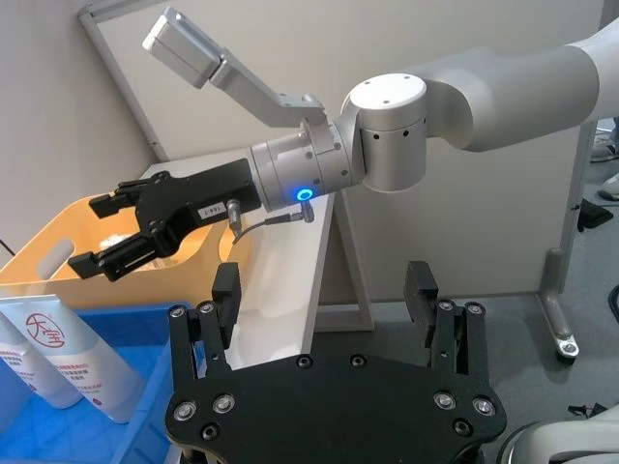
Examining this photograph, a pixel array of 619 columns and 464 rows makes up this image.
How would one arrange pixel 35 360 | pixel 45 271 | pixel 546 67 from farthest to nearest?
1. pixel 45 271
2. pixel 35 360
3. pixel 546 67

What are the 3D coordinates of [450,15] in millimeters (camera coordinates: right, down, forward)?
(266, -408, 708)

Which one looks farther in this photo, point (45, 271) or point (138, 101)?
point (138, 101)

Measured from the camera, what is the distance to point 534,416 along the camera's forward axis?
989 millimetres

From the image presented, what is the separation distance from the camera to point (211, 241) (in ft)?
1.500

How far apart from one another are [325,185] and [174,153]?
30.52 inches

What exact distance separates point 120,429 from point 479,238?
92.4 centimetres

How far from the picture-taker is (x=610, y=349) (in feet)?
3.566

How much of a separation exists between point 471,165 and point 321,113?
0.728 meters

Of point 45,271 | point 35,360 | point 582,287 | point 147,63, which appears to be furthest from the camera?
point 582,287

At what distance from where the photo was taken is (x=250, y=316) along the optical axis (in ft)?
1.702

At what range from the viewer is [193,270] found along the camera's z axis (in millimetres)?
443

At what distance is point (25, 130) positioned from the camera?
0.702 meters

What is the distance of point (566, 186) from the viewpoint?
90.2 cm

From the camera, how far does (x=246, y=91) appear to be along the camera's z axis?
252mm

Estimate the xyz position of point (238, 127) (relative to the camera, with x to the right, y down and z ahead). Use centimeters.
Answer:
(-16.8, -25.2, 90.6)

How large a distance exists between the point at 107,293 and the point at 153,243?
253 millimetres

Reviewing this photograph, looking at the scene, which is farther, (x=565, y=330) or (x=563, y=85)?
(x=565, y=330)

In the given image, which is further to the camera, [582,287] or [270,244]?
[582,287]

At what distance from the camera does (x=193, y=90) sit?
862 millimetres

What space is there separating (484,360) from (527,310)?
130.7 cm

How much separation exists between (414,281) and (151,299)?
0.398 metres

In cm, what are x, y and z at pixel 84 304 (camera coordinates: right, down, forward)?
(-30.0, 9.7, 50.5)
